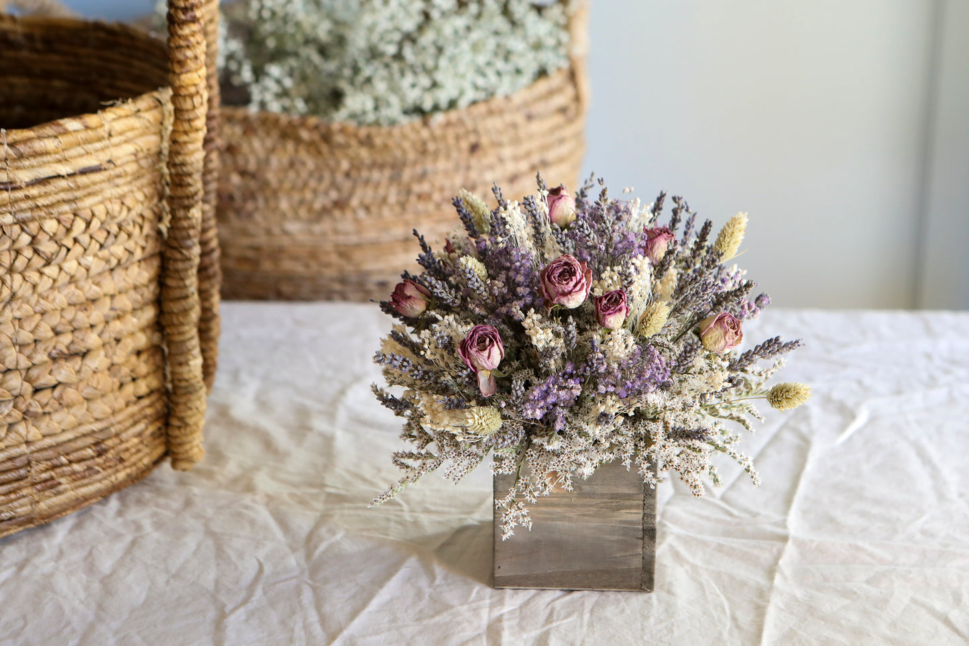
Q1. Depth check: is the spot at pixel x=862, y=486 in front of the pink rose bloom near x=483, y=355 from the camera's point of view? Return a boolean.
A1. False

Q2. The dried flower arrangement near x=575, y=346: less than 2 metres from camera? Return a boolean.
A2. True

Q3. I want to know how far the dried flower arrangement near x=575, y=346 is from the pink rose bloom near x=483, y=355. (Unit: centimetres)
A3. 7.1 centimetres

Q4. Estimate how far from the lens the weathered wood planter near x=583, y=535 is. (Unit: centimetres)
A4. 92.3 centimetres

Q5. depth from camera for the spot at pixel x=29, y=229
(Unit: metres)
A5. 0.921 metres

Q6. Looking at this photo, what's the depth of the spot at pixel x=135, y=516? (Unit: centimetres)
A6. 103.8 centimetres

